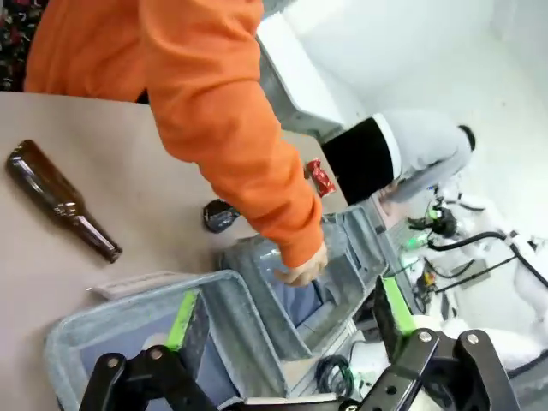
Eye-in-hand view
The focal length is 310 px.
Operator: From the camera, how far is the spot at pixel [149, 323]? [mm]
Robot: 373
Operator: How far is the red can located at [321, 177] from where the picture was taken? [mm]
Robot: 958
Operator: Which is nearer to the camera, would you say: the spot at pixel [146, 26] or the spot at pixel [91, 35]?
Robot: spot at pixel [146, 26]
